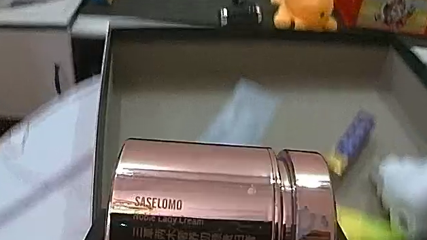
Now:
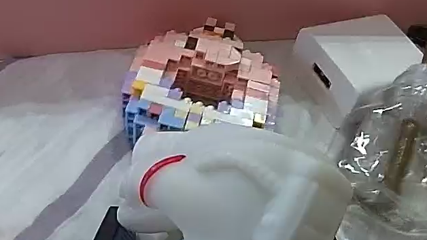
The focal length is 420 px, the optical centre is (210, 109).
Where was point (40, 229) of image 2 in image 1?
out of view
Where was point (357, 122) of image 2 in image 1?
out of view
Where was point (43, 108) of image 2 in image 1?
out of view
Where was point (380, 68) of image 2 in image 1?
out of view
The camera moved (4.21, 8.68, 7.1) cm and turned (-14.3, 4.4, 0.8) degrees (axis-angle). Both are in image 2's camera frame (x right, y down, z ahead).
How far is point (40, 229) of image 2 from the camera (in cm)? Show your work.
In image 1: out of view, so can't triangulate
Estimated depth ~ 11.5 cm
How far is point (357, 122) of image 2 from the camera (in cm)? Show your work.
In image 1: out of view, so can't triangulate
Estimated depth ~ 14.3 cm
